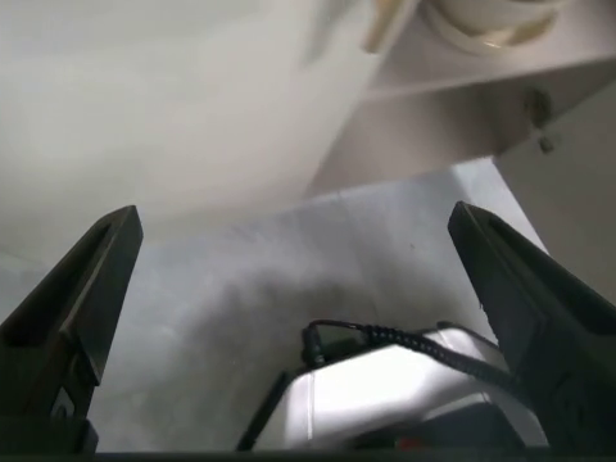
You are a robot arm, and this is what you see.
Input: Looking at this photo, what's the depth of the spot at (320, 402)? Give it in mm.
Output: 502 mm
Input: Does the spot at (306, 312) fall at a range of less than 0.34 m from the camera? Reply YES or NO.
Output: NO
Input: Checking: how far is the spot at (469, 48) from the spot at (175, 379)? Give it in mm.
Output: 627 mm
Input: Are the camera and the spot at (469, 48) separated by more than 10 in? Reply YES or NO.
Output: YES
